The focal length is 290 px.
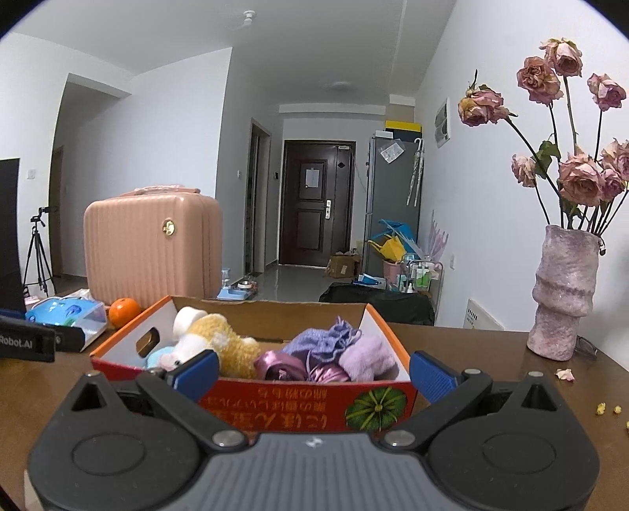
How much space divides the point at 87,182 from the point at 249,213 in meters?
2.33

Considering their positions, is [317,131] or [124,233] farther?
[317,131]

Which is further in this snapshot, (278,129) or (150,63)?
(278,129)

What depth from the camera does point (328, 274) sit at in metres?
4.42

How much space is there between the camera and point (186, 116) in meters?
2.44

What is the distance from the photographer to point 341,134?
14.160 feet

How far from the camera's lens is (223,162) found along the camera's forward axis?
2.68 m

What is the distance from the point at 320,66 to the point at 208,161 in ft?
5.70

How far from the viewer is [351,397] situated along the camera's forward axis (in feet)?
0.80

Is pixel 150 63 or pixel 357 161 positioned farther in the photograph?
pixel 357 161

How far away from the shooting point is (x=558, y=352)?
0.39 meters

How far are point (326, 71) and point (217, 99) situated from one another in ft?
4.64

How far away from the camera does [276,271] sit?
456.1 centimetres

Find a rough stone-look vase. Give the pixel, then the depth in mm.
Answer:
(564, 293), 367 mm

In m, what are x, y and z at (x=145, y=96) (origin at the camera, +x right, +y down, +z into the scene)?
(-1.959, -2.158, 2.430)

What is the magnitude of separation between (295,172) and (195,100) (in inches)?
94.87

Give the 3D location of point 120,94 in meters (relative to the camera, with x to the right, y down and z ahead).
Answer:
(-2.353, -2.286, 2.379)

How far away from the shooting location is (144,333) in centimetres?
33.4
